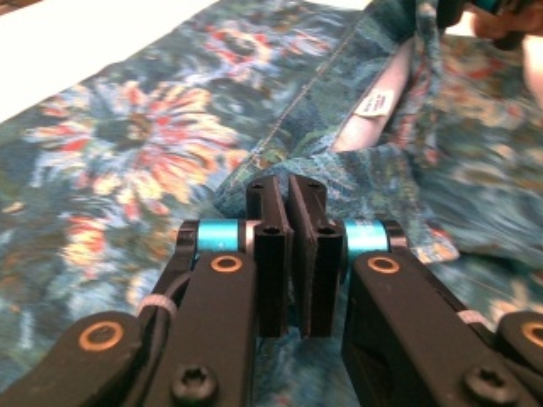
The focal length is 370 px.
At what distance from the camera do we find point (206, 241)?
0.09 meters

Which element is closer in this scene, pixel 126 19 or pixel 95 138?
pixel 95 138

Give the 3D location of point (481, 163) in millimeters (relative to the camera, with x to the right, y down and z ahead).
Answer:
(125, -24, 228)

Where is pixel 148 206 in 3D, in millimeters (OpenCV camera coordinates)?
(-64, 1, 188)

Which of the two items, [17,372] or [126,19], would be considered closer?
[17,372]

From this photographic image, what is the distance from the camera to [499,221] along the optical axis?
0.20m

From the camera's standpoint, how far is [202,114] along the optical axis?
24.3 centimetres

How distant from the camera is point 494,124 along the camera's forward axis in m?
0.26

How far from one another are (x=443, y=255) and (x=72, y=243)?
0.571 feet

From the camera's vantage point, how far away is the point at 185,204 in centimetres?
19.0

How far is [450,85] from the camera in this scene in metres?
0.29

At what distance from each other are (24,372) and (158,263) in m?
0.06

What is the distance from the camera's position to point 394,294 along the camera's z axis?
0.214ft

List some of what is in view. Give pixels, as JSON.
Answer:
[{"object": "small white label", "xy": [375, 104]}]

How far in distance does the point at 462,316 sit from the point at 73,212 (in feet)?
0.58

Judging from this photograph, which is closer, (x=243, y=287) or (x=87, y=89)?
(x=243, y=287)

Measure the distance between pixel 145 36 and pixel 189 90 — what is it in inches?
4.61

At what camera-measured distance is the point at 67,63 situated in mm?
290
